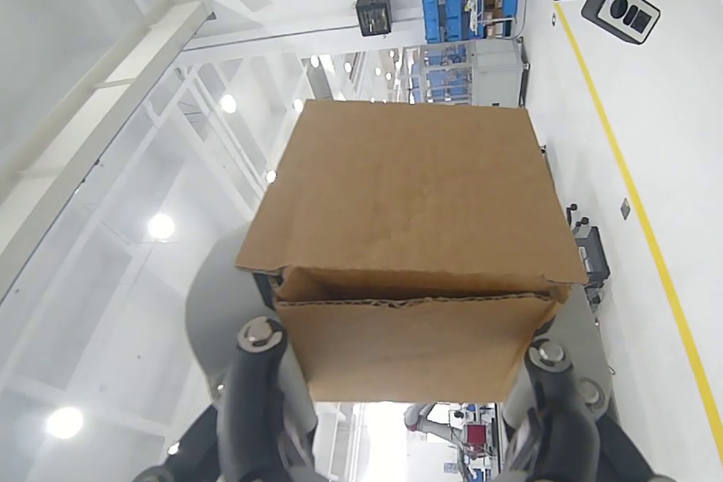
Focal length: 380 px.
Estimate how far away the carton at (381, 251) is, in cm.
9.9
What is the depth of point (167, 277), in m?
5.877
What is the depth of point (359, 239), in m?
0.099
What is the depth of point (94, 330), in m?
4.956
